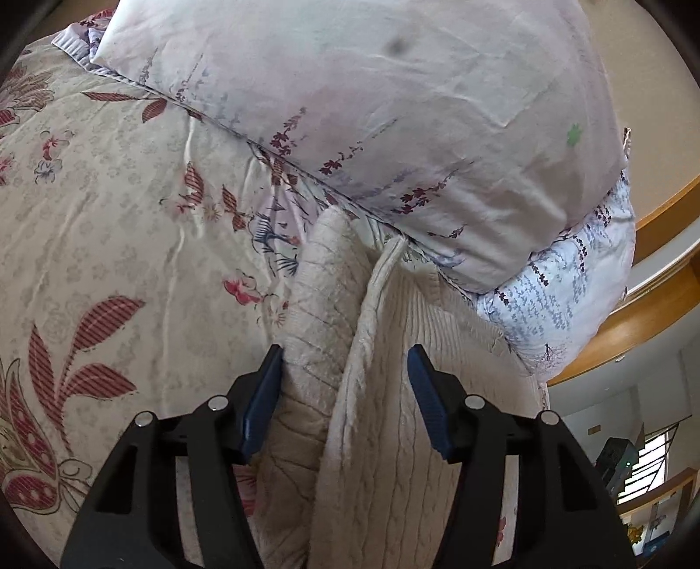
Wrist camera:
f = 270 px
> Can you see the folded sleeve? Write 1 for yes and 0 for no.
1
> Find the distance between pixel (462, 70) and the camera.
0.104 m
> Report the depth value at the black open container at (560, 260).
I don't see a black open container.
> Give me the depth of pixel (132, 324).
0.079 m
